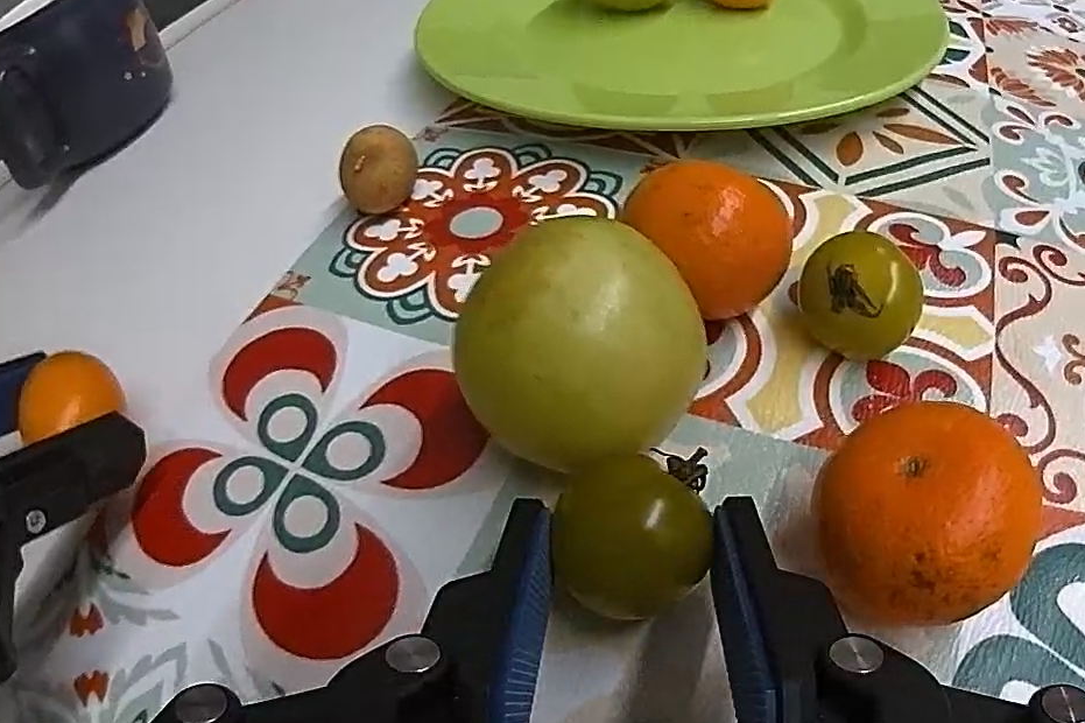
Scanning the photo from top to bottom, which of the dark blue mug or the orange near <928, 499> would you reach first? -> the dark blue mug
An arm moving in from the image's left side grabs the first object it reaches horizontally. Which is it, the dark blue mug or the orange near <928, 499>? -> the dark blue mug
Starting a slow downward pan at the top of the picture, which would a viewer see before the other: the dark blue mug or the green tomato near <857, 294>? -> the dark blue mug
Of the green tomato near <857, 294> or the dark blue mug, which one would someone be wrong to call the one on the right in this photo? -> the dark blue mug
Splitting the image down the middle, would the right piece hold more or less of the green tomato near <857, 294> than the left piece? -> more
